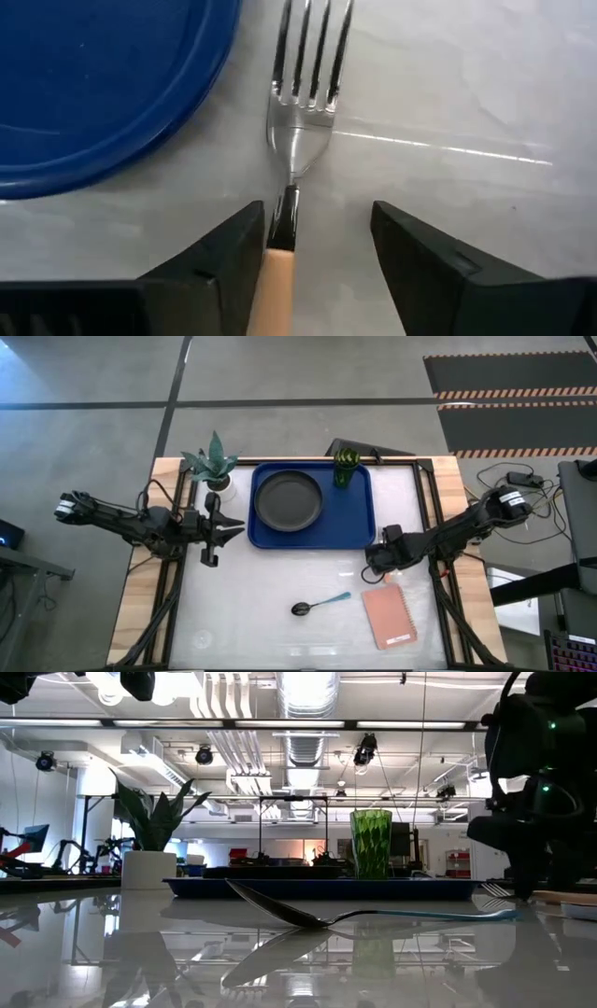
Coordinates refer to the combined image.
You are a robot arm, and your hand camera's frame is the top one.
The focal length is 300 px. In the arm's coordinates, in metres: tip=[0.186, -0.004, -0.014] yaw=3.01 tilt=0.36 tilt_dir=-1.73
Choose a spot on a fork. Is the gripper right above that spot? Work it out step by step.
Fork: pixel (301, 121)
Where the gripper would land: (325, 218)
Gap right in the image ≈ -0.009 m
Gap up in the image ≈ 0.035 m
Image right, in the arm's axes = (cos(yaw), sin(yaw)) = (cos(3.01), sin(3.01)) = (-0.991, 0.131)
Image up, in the arm's axes = (-sin(yaw), cos(yaw)) = (-0.131, -0.991)
Move = gap right × image right + gap up × image up = -0.009 × (-0.991, 0.131) + 0.035 × (-0.131, -0.991) = (0.004, -0.036) m
Target = tip + move = (0.186, -0.004) + (0.004, -0.036) = (0.190, -0.040) m
Length of the move = √(0.004² + (-0.036)²) = 0.036 m
Lined up (within 0.02 m)? 0.036 ≥ 0.02, so no
